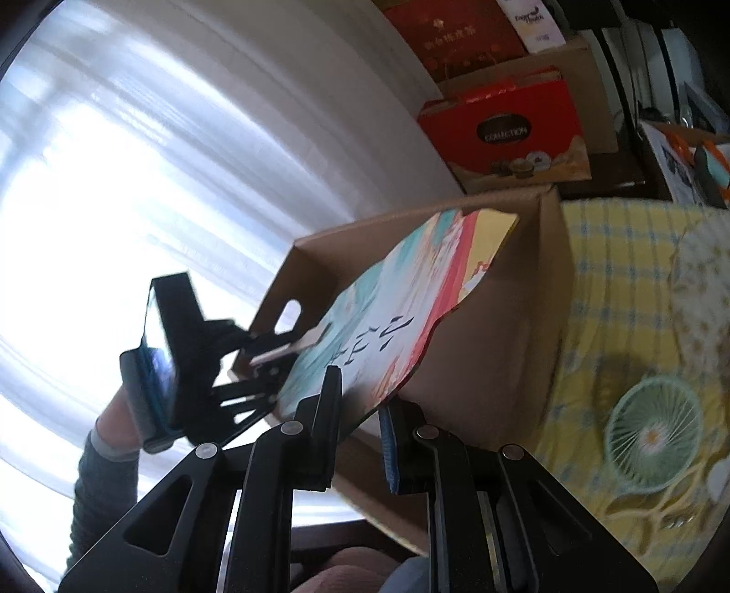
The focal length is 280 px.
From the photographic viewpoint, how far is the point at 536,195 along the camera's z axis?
15.6cm

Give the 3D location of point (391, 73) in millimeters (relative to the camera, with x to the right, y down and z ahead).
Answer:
(69, -469, 430)

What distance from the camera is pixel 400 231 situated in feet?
0.917

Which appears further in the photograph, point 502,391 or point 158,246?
point 158,246

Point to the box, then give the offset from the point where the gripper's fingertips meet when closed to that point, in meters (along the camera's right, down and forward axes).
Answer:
[502, 319], offset (0.133, -0.020, 0.107)

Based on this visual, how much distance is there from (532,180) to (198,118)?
2.049 ft

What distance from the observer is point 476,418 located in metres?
0.209

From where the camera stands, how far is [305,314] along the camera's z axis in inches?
18.06

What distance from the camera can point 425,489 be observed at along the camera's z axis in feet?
0.208

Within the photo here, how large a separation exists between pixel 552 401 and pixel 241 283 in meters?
0.432

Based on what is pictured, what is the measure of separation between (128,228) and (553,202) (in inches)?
19.01

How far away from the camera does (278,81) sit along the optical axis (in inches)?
10.28

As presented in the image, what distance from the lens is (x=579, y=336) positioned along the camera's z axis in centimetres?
18.6

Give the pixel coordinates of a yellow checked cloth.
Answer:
(639, 319)

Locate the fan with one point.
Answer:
(393, 319)

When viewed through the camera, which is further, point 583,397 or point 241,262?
point 241,262

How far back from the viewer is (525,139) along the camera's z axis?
1.329 feet

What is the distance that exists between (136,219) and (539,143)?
0.701 meters

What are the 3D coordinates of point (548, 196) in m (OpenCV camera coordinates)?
(0.130, -0.072, 0.149)

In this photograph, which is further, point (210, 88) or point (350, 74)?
point (350, 74)
